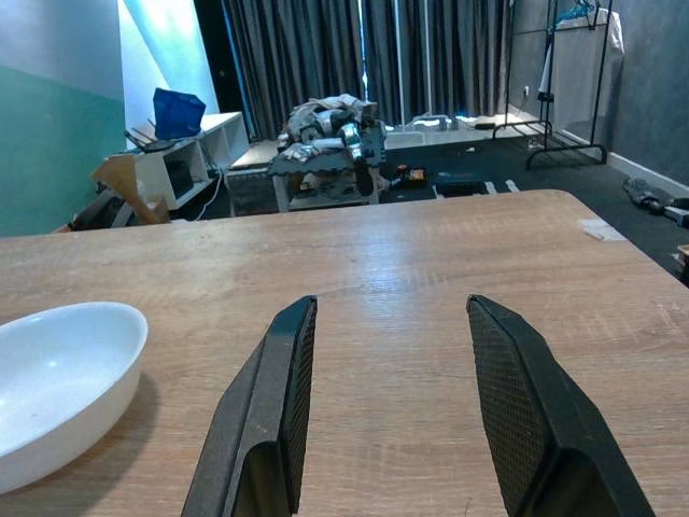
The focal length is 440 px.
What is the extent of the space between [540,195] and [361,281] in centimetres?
29.3

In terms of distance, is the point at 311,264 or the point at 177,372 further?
the point at 311,264

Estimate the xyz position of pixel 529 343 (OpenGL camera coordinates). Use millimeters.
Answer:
(35, -17, -82)

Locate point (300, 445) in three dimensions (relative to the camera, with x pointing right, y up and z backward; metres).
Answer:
(-0.008, -0.035, -0.078)

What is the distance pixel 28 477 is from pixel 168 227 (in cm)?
41.8

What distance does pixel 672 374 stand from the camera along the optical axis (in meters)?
0.269

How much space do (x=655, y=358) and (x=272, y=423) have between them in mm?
307

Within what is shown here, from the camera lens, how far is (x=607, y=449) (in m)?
0.064

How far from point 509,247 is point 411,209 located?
15.7cm

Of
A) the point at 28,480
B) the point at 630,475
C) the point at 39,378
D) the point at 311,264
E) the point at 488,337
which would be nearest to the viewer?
the point at 630,475

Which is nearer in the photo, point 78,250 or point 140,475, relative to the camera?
point 140,475

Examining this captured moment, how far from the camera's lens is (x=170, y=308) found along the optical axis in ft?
1.341

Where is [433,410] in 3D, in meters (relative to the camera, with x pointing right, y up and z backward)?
(0.053, -0.097, -0.264)

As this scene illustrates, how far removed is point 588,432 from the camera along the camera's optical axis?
6.6 cm

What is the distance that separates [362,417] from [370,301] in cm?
13.1

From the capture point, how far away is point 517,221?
49.4 cm

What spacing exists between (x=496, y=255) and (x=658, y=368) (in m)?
0.176

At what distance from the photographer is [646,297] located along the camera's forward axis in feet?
1.121

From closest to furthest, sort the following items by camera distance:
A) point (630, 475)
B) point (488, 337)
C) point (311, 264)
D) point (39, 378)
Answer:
point (630, 475)
point (488, 337)
point (39, 378)
point (311, 264)

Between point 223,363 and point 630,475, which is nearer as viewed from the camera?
point 630,475

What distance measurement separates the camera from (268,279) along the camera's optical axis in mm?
439

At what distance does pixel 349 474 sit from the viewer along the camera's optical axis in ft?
0.758

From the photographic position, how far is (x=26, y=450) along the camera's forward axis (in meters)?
0.214
